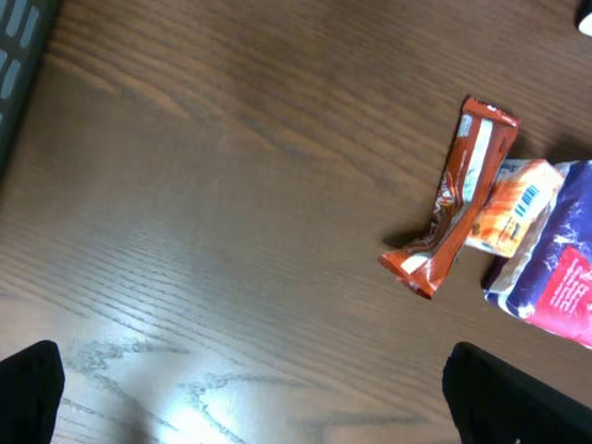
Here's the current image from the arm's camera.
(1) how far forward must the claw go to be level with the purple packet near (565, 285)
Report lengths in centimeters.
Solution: Approximately 17.6cm.
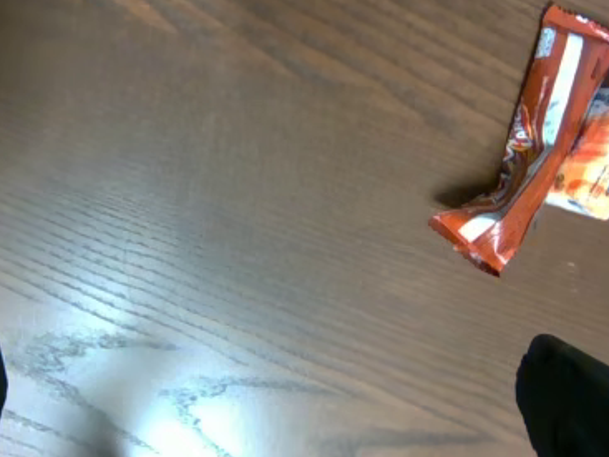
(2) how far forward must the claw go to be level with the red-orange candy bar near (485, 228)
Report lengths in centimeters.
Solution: Approximately 19.6cm.
